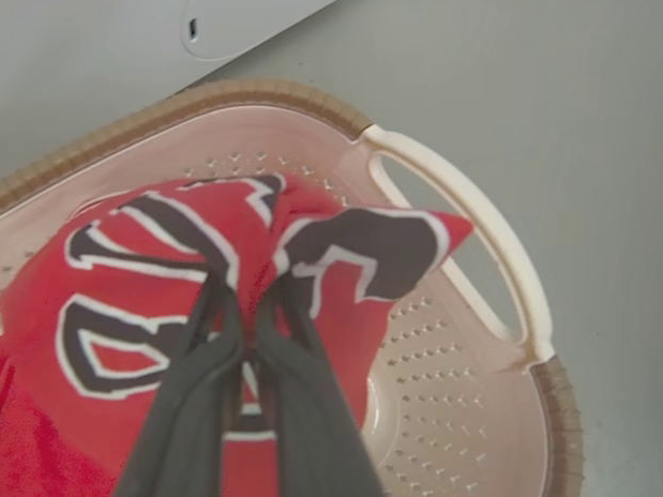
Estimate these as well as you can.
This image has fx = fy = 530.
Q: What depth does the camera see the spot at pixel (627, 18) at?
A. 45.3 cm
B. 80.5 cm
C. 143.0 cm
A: A
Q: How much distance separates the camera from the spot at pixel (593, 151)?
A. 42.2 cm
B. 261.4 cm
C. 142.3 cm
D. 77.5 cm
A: A
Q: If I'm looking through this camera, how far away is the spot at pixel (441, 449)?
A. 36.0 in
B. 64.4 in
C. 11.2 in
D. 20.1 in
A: C
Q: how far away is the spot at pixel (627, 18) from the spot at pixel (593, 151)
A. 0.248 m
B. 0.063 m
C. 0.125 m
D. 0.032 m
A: C
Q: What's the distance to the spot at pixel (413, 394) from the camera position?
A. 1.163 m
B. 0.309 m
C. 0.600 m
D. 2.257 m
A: B
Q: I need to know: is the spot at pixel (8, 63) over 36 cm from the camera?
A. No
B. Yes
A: A
